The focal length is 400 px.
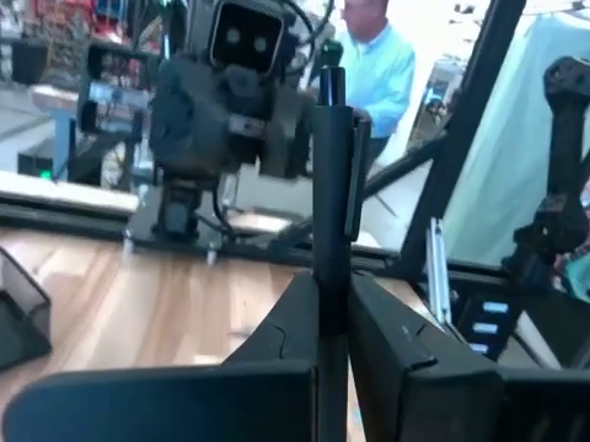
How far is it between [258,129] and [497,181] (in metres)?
2.712

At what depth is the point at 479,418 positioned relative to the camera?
0.039 meters

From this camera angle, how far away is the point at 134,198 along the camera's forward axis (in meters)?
0.655

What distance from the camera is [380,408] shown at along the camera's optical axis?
72 millimetres

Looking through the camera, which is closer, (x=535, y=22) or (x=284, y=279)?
(x=284, y=279)

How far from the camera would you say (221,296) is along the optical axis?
1.529 ft

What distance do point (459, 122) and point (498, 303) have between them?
31.8 cm

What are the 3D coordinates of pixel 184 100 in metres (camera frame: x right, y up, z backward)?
(-0.072, 0.079, -0.263)

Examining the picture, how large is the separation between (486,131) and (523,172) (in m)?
0.383

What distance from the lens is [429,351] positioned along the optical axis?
0.063 meters

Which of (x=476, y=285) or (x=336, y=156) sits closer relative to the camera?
(x=336, y=156)

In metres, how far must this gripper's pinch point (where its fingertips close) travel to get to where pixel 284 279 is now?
0.431

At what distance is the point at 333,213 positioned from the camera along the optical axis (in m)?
0.096

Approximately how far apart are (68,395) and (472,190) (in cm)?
297.8

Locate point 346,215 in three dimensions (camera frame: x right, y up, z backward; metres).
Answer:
(0.013, 0.001, -0.098)

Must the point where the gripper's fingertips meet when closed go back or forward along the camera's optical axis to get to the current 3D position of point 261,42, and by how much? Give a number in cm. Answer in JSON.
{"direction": "forward", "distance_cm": 15.0}

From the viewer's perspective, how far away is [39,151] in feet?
5.840

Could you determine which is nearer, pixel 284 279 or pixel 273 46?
pixel 273 46

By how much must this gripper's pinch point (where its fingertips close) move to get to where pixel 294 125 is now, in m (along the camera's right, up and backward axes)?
(-0.014, 0.081, -0.146)

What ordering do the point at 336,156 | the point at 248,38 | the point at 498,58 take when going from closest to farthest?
the point at 336,156, the point at 248,38, the point at 498,58

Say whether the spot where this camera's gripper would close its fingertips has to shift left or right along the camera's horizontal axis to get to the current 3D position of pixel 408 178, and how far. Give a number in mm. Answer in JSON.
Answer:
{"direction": "right", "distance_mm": 157}

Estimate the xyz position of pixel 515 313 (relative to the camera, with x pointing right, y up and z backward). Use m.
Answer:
(0.375, -0.157, -0.659)

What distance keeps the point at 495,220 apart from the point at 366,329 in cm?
283.9

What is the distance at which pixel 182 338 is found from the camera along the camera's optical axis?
388mm

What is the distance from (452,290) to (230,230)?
36.3cm

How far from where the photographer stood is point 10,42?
4.312 meters

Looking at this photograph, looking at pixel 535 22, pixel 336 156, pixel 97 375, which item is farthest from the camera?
pixel 535 22
